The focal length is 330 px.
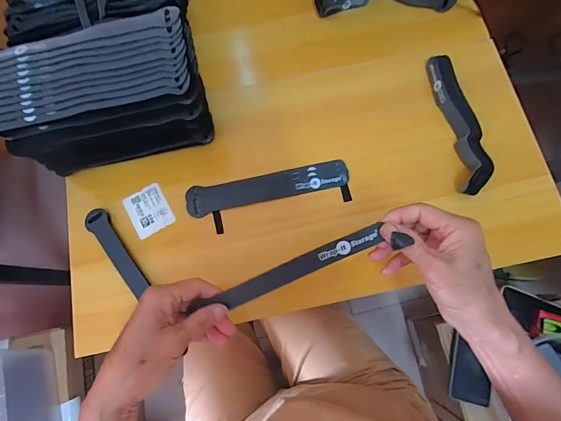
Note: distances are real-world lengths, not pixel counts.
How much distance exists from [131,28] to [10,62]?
0.396 ft

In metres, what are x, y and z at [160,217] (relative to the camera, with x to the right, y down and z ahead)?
(-0.150, 0.009, 0.402)

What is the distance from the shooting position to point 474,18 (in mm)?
465

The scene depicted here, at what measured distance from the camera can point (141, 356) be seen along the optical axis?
24.2 centimetres

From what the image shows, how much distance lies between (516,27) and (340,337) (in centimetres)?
127.5

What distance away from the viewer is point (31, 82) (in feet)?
1.014

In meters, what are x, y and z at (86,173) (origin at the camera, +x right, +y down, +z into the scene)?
(-0.268, -0.050, 0.442)

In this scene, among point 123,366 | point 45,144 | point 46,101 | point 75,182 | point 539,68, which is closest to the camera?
point 123,366

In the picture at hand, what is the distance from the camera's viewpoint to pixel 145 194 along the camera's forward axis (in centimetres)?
40.9

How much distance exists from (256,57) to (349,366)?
18.65 inches

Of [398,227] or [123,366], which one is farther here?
[398,227]

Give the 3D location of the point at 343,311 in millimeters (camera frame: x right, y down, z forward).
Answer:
(85, 140, 454)

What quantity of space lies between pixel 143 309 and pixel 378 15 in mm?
504

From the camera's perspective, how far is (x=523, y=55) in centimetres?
116.9

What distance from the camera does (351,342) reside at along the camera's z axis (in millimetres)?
448

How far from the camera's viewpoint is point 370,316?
3.105ft

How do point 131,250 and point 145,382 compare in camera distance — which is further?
point 131,250

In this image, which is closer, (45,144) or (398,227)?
(398,227)

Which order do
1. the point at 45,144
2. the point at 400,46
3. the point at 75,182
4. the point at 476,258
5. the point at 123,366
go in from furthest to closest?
the point at 400,46 > the point at 75,182 > the point at 45,144 > the point at 476,258 > the point at 123,366

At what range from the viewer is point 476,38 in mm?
462

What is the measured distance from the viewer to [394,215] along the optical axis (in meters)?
0.298

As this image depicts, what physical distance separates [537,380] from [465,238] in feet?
0.390

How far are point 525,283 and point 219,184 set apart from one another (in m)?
0.854
